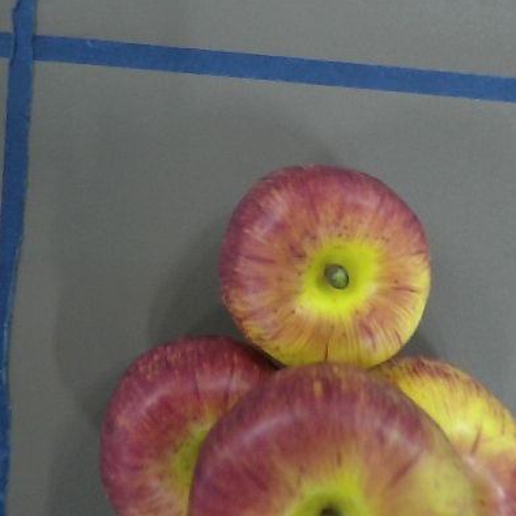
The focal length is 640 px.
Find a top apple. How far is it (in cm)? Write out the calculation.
Pixel: (325, 268)
Edges: (220, 263), (430, 267)
Size in the image = √((430 − 220)² + (267 − 263)²) = 210 px
Physical size ≈ 6.4 cm
Depth = focal length × physical size / size in the image = 640 × 6.4 / 210 = 19.5 cm
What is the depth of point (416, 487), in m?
0.14
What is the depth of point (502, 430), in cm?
19.1
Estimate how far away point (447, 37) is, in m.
0.24
